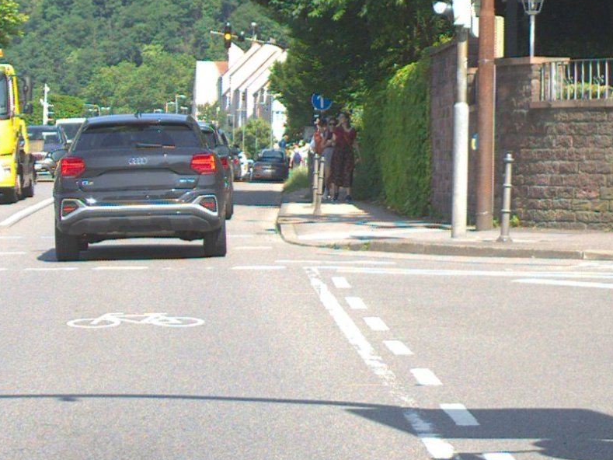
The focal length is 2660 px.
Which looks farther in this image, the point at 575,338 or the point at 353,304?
the point at 353,304

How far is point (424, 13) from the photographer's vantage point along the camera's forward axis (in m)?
47.5

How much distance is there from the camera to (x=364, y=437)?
40.7 ft

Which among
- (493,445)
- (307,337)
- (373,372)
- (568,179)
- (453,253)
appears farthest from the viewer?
(568,179)

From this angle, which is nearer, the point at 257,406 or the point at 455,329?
the point at 257,406

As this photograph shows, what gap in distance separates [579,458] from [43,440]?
7.99 ft

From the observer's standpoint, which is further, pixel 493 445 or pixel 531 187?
pixel 531 187

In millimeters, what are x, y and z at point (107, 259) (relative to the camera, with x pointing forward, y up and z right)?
(25586, -279, -1916)

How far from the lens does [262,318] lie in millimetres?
18942

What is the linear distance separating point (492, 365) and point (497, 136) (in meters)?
15.6

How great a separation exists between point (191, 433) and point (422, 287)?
926cm

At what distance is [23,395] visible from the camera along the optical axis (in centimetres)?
1424

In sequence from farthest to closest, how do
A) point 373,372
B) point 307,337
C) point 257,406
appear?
point 307,337 > point 373,372 > point 257,406

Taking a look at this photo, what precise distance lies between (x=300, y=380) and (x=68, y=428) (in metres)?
2.37

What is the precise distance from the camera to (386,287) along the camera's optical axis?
71.1 ft

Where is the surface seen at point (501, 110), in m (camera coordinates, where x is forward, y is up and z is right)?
(33.37, 1.48, 2.44)

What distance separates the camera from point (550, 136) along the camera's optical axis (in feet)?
103

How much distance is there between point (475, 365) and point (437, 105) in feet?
84.4

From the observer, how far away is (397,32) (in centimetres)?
4958

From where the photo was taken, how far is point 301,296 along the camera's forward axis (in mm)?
20852

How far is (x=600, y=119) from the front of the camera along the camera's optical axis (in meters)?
30.4

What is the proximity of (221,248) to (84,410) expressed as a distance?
1408cm

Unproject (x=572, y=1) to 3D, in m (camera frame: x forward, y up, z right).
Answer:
(38.98, 3.30, 3.87)
